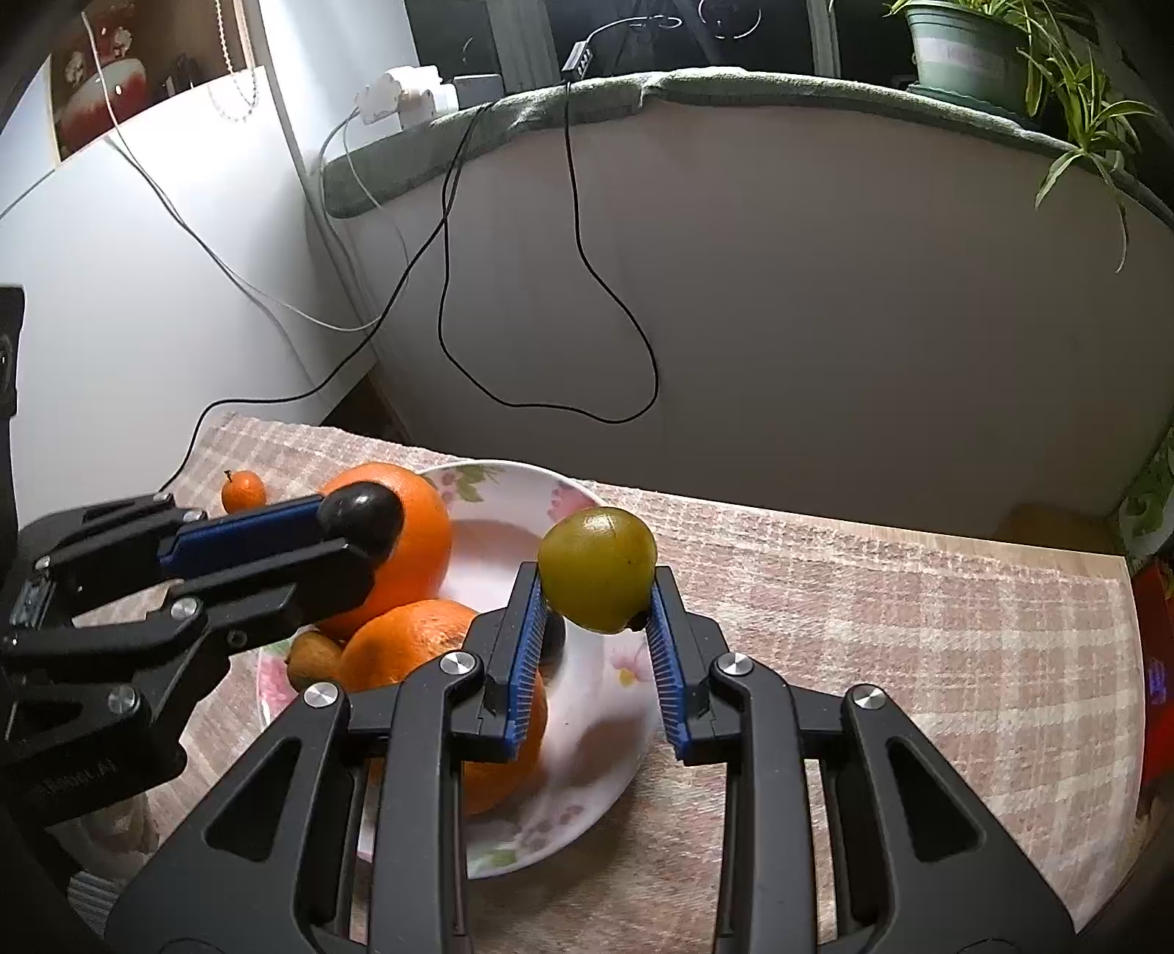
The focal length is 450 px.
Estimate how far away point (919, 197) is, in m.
0.250
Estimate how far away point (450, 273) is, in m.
0.481
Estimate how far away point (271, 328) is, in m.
0.460
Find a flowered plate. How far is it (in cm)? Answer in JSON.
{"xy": [601, 693], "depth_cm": 13.9}
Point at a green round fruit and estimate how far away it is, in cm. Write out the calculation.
Location: (596, 558)
Opposite edges: (586, 628), (605, 507)
Size in the image = sqrt((605 - 586)**2 + (628 - 507)**2) = 122 px
Physical size ~ 3.1 cm
Depth = focal length * physical size / size in the image = 450 * 3.1 / 122 = 11.4 cm
